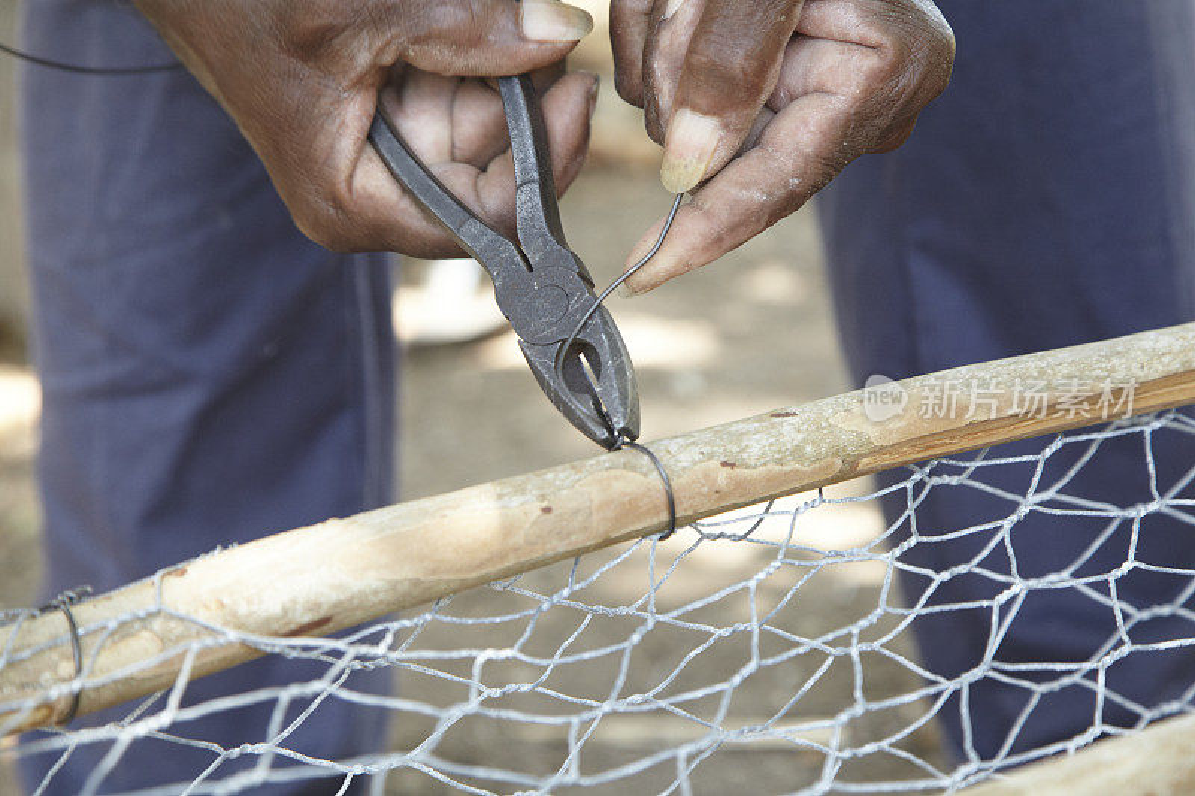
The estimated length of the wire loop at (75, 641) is 4.1 centimetres.
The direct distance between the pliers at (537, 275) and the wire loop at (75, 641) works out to 21.6 centimetres.
